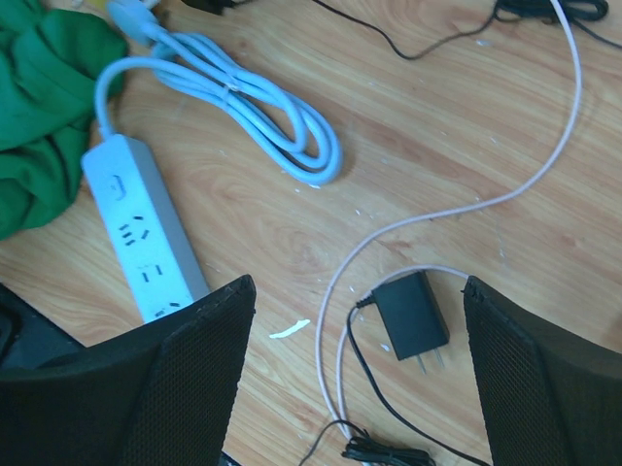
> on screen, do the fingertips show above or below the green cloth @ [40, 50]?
Below
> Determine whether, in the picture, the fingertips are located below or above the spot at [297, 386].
Above
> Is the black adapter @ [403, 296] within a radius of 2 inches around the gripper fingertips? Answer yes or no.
No
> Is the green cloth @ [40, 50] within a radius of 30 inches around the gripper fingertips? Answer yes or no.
Yes
